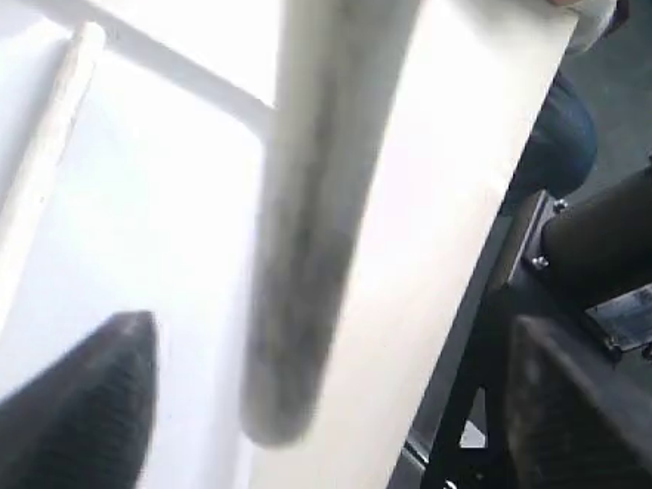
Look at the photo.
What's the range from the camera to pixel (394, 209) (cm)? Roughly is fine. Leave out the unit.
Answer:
44
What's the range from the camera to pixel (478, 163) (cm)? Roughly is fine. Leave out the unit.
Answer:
52
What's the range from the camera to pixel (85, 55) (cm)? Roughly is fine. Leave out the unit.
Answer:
35
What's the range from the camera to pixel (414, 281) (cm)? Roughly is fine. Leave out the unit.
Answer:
42
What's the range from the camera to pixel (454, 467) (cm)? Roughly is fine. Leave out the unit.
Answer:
39
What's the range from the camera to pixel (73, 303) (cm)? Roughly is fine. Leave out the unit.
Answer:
30
